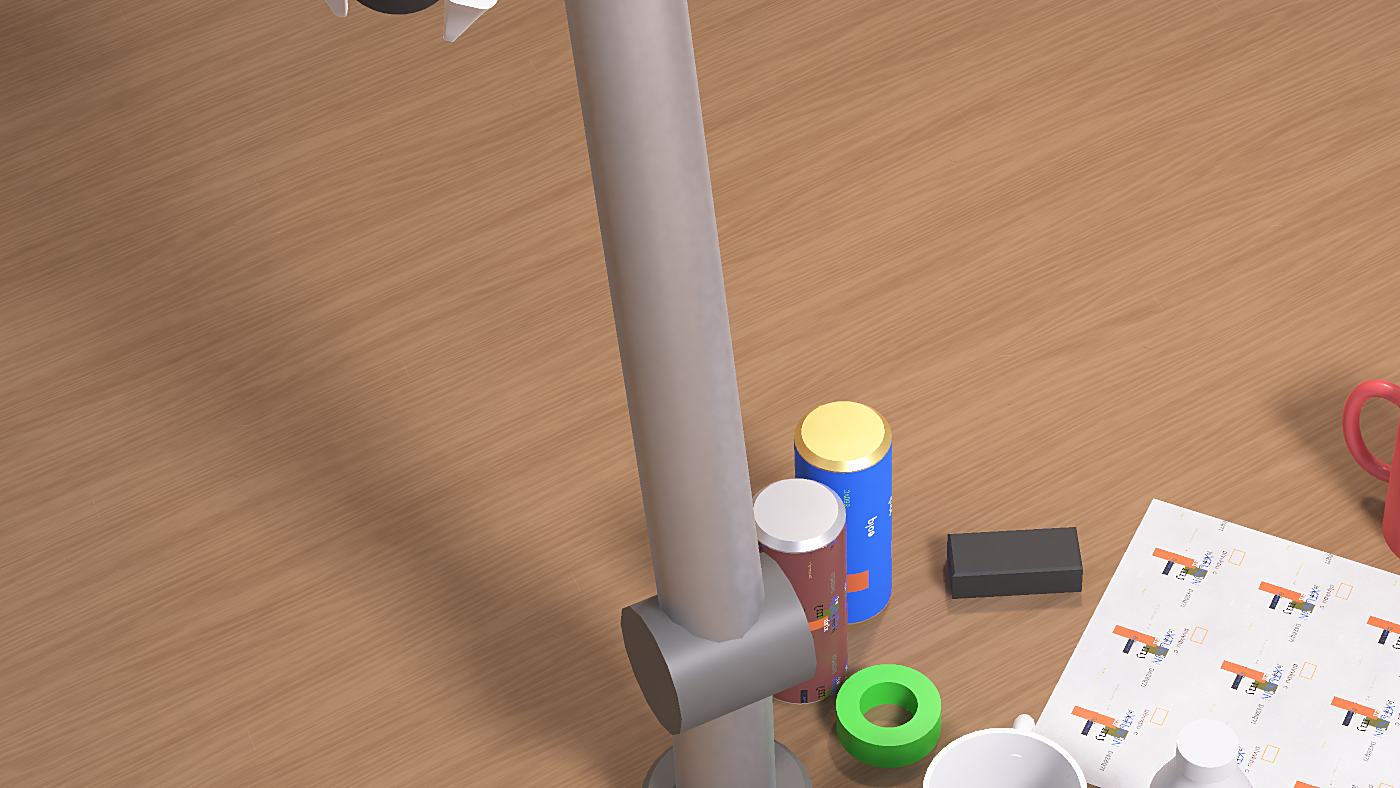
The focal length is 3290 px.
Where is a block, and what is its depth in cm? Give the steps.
Location: (1014, 562)
Endpoints: (948, 566), (1080, 559)
Span in the image = √((1080 - 948)² + (566 - 559)²) = 132 px
Actual span ≈ 7.5 cm
Depth = focal length · actual span / span in the image = 3290 · 7.5 / 132 = 186.9 cm
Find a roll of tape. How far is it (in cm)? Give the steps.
Location: (893, 739)
Endpoints: (836, 716), (940, 716)
Span in the image = 940 - 836 = 104 px
Actual span ≈ 5.6 cm
Depth = focal length · actual span / span in the image = 3290 · 5.6 / 104 = 177.2 cm
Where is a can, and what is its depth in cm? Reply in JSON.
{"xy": [863, 485], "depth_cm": 177.8}
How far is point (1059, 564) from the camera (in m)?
1.858
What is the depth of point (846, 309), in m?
2.041
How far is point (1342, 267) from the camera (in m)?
2.050
